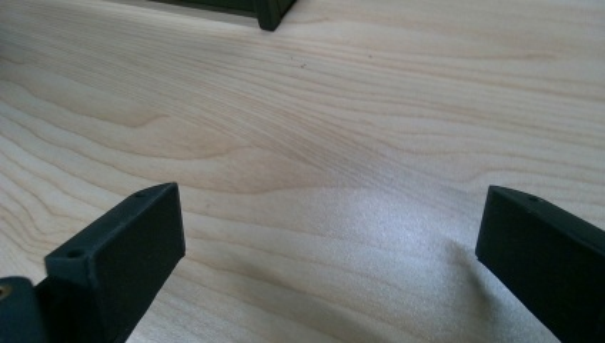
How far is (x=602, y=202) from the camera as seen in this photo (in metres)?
0.097

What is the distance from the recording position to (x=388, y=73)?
0.453ft

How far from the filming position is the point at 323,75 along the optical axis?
144 millimetres
